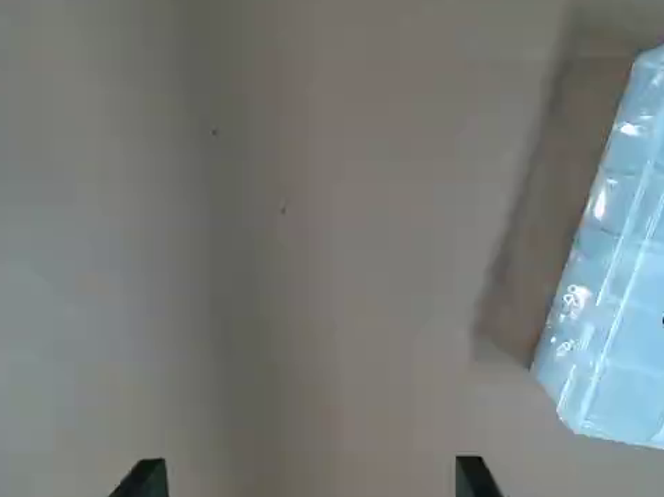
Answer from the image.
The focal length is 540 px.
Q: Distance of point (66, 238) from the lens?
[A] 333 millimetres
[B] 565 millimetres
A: B
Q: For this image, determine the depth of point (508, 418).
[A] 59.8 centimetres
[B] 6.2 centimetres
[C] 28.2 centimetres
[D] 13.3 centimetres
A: A
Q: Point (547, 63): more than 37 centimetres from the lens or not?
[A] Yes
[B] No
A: A
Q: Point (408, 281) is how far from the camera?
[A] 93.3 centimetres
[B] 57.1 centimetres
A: B
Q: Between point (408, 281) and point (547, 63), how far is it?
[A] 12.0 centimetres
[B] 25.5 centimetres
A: B
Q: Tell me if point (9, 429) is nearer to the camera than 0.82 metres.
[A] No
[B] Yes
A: B
